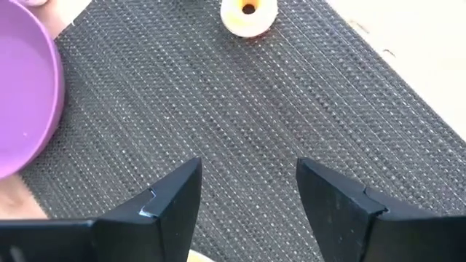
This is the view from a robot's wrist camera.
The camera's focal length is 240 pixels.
Query: Distance from the jaw tips to the purple plate at column 31, row 70 along the approach axis? A rough figure will do.
Result: About 16 cm.
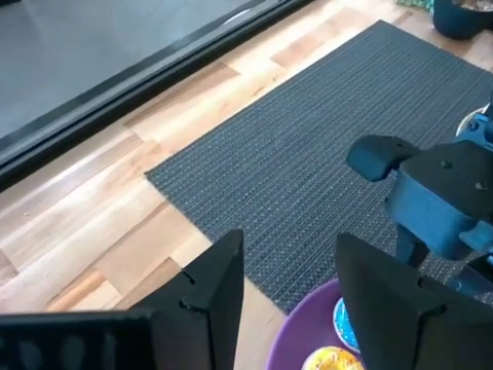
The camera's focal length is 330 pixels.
Query: Distance from the jaw tips to the purple plate at column 308, row 334 along the approach axis? A rough figure will do.
Result: About 12 cm.
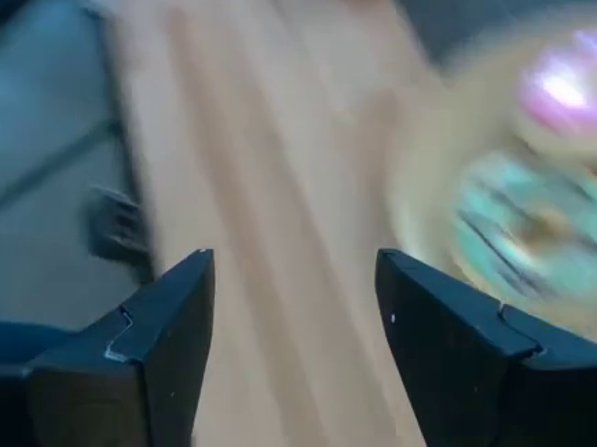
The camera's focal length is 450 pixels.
Query: Distance from the jaw tips to the green donut at column 546, row 248 along the approach axis? A rough figure will do.
Result: About 12 cm.
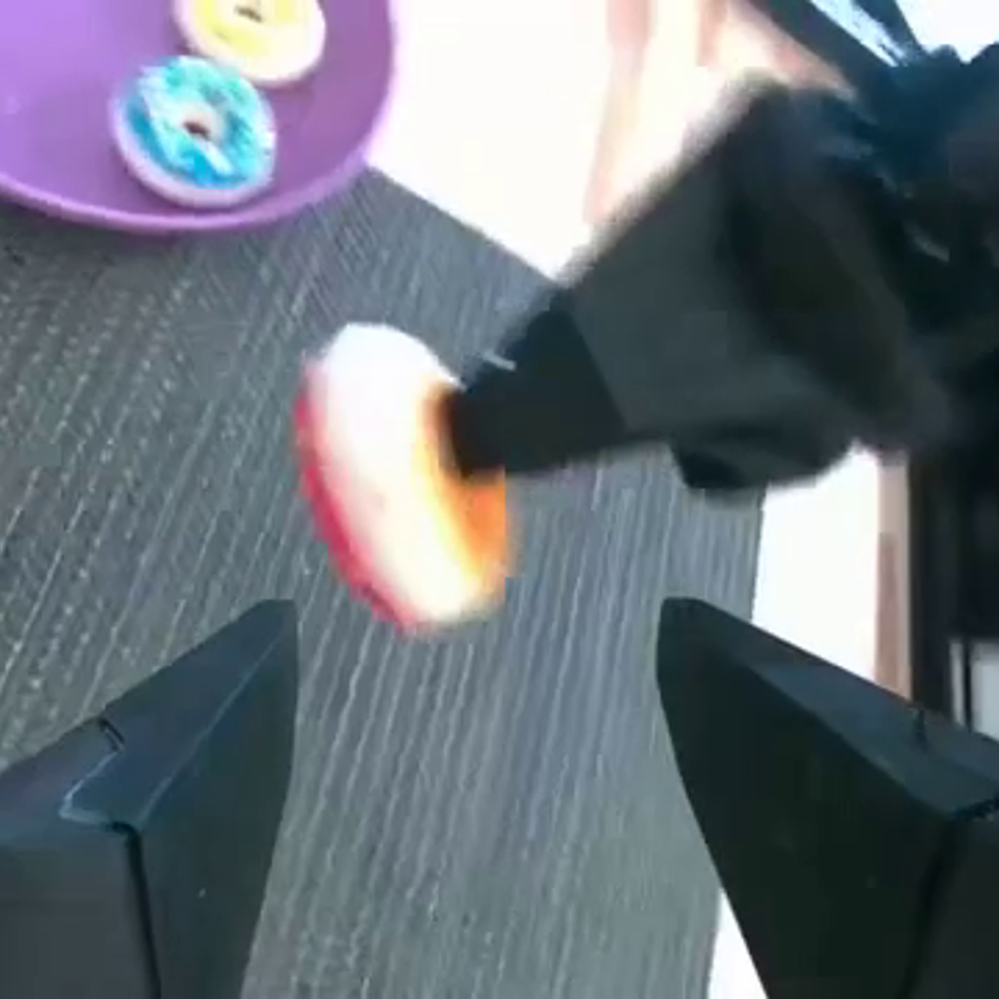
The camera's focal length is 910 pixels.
Query: Distance from the jaw tips to the blue donut at column 190, row 115 along the approach axis? A rough figure will do.
Result: About 20 cm.
